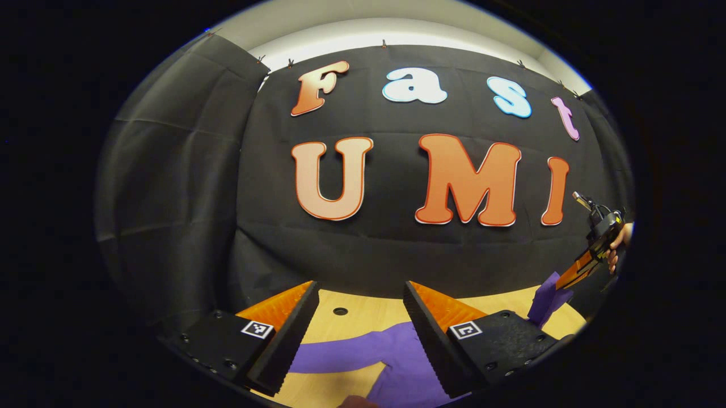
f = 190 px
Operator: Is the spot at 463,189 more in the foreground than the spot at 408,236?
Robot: yes
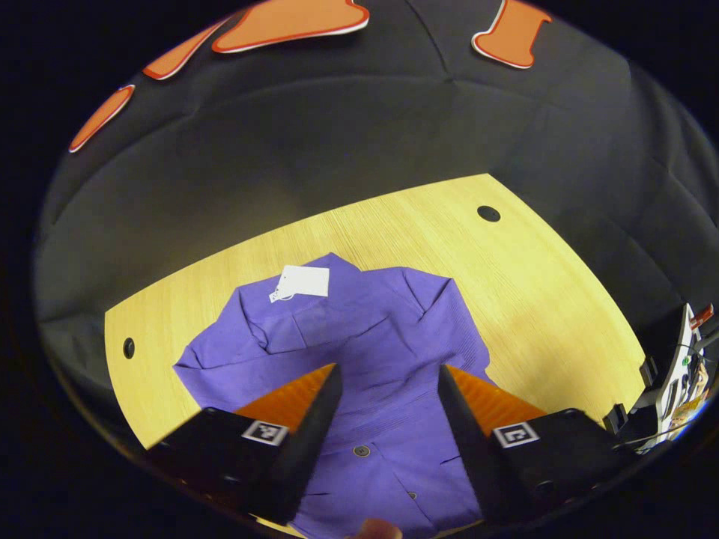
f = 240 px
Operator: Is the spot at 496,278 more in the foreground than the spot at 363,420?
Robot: no
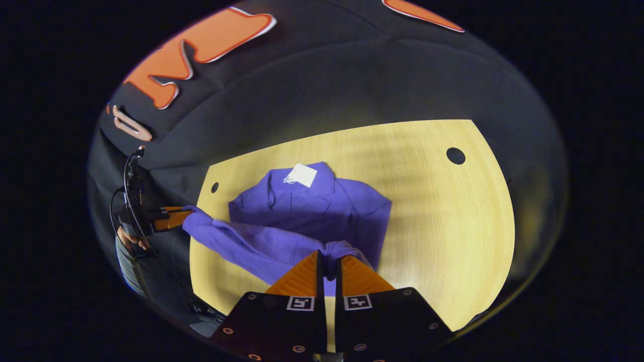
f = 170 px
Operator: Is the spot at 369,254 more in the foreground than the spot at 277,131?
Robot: yes
